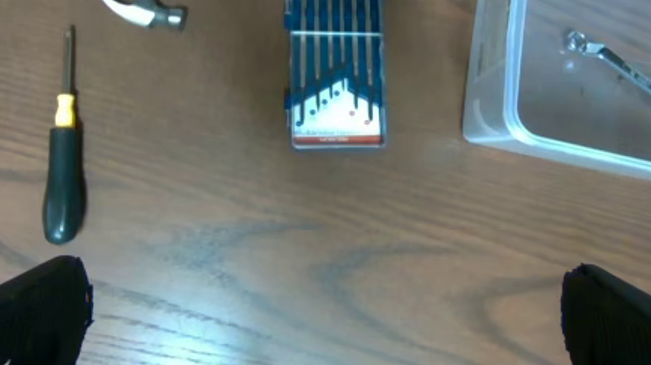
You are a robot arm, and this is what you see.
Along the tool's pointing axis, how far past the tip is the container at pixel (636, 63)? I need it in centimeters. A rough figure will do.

32cm.

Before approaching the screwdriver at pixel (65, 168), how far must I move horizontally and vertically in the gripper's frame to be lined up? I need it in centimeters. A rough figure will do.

Left: 17cm, then down: 10cm.

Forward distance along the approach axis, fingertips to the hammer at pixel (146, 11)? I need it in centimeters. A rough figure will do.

28cm.

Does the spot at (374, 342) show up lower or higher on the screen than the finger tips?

Lower.

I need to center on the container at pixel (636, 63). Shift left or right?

Right.

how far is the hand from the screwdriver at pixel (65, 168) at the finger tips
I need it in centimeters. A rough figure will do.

29cm.

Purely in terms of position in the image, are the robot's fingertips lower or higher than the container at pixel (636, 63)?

Lower.

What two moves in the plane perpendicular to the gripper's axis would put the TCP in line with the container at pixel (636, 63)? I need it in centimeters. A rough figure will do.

Right: 26cm, then down: 7cm.

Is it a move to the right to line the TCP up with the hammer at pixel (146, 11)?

Nope.

